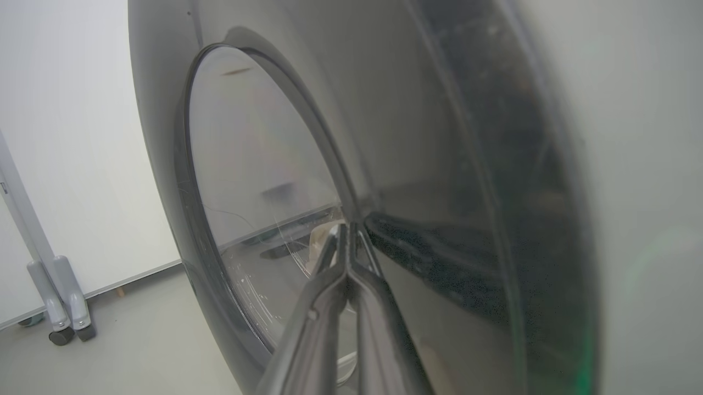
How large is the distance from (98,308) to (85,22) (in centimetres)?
92.1

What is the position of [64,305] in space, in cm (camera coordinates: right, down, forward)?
(-93.2, 35.8, 84.2)

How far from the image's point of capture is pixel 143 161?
3.203ft

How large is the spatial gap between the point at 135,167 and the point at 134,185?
0.069m

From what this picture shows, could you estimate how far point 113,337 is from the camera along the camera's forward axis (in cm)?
75.1

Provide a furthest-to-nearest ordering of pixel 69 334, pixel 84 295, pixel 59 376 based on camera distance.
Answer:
pixel 84 295, pixel 69 334, pixel 59 376

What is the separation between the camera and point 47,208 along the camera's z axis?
80.7 cm

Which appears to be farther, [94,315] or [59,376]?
[94,315]

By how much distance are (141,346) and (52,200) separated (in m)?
0.553

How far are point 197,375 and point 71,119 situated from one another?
0.858m

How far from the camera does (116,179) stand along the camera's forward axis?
0.927 metres

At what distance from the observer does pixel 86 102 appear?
826 millimetres

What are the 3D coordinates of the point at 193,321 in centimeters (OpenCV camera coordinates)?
(-46.2, 37.1, 79.1)

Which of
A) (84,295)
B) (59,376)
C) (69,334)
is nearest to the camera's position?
(59,376)

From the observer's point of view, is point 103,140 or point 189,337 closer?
point 189,337

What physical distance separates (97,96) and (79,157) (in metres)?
0.206

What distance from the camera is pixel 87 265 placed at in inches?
35.71

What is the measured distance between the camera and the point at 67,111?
2.615ft

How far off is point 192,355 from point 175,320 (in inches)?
7.12

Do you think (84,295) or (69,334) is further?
(84,295)

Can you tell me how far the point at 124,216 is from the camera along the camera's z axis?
968 millimetres

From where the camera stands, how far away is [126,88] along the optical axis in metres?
0.895

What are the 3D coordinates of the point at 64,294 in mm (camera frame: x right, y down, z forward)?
(-934, 321, 846)
